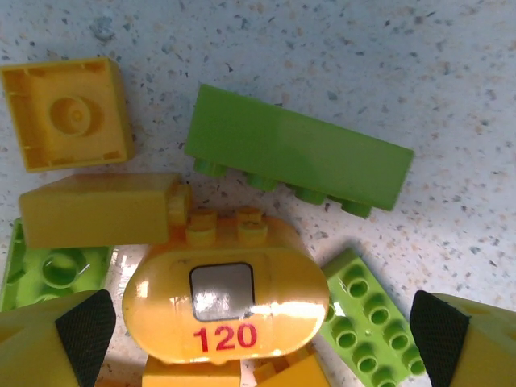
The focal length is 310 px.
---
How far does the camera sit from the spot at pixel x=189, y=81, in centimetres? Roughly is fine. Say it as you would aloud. eleven centimetres
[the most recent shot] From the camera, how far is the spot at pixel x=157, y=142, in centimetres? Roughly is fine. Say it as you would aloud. eleven centimetres
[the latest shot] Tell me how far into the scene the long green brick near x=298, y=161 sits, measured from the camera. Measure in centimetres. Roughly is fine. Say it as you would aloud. nine centimetres
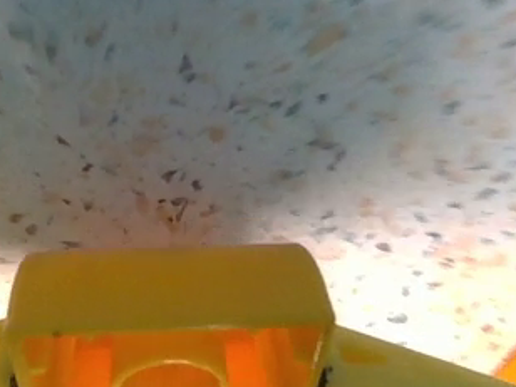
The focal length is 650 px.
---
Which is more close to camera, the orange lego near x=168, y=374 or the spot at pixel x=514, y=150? the orange lego near x=168, y=374
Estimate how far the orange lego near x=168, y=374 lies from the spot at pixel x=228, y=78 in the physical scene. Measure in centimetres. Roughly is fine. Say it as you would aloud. four centimetres
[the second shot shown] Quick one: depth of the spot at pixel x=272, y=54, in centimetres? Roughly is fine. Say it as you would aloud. nine centimetres
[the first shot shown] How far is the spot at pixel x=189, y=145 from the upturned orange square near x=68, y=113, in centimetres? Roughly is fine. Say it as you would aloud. five centimetres
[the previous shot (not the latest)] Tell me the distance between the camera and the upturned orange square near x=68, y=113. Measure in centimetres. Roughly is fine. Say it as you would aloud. ten centimetres
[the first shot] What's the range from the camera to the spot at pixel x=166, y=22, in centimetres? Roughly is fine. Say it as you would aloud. ten centimetres
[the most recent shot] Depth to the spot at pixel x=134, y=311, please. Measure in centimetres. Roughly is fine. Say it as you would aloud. seven centimetres
